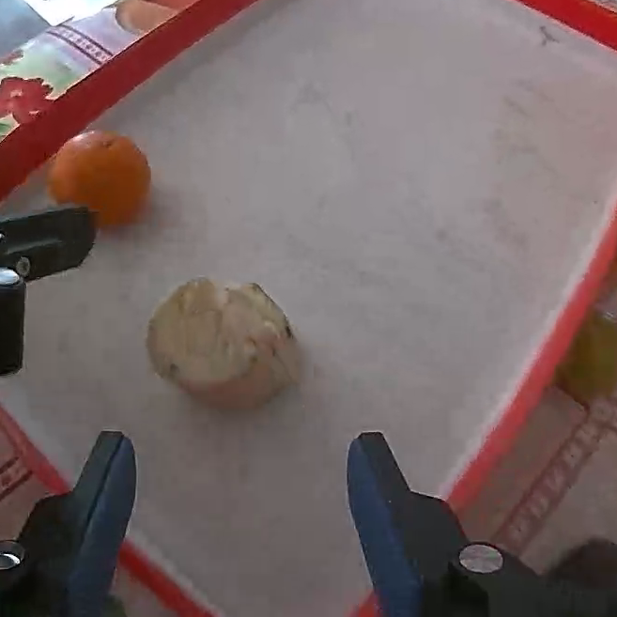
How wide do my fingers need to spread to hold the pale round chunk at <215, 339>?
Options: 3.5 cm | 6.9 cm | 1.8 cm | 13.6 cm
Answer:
3.5 cm
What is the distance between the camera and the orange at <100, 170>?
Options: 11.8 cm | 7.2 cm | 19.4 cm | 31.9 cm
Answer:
19.4 cm
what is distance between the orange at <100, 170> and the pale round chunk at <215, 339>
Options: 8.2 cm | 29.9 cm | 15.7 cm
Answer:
8.2 cm
